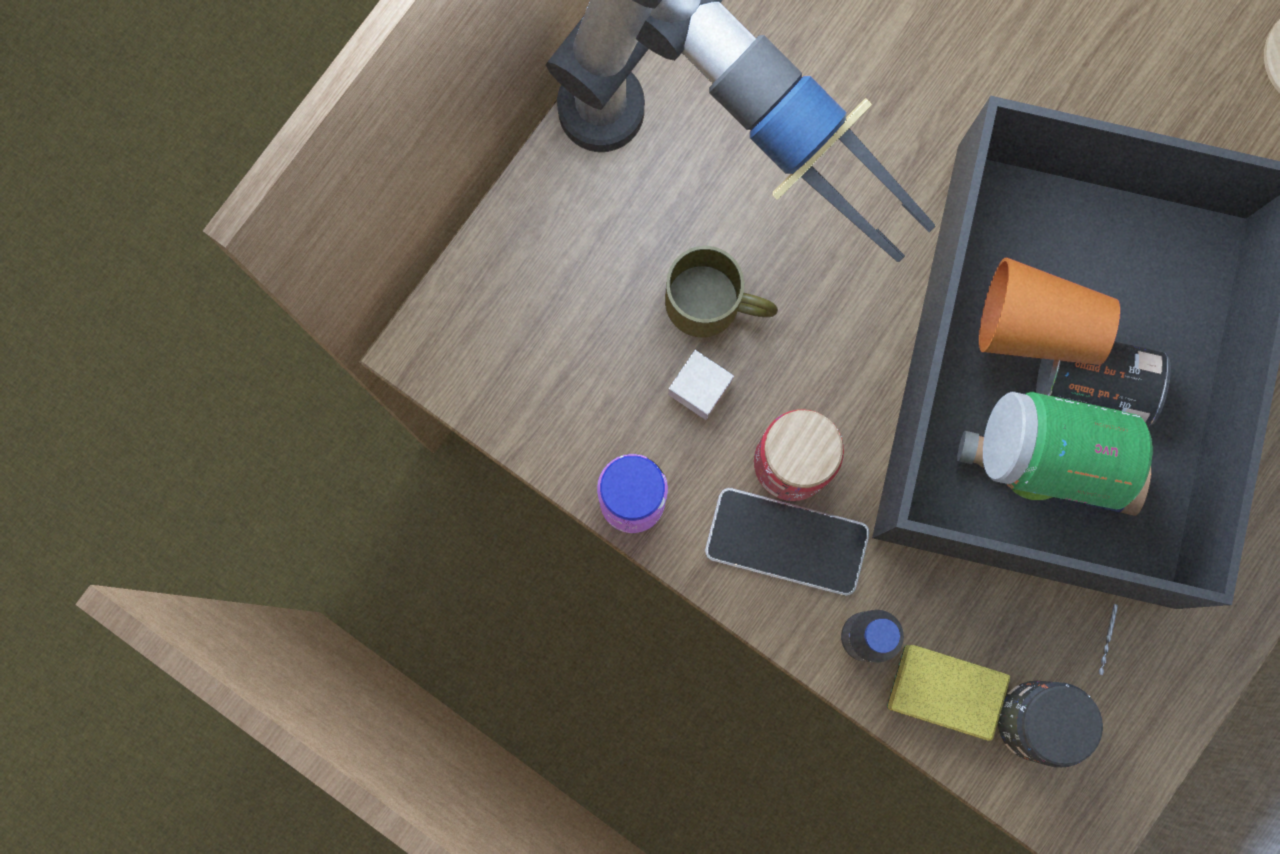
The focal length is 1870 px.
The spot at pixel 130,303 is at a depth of 272 centimeters.
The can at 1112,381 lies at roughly 175 centimeters from the camera.
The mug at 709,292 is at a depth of 184 centimeters.
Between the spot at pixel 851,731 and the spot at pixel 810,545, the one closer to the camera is the spot at pixel 810,545.
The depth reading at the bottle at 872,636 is 168 centimeters.
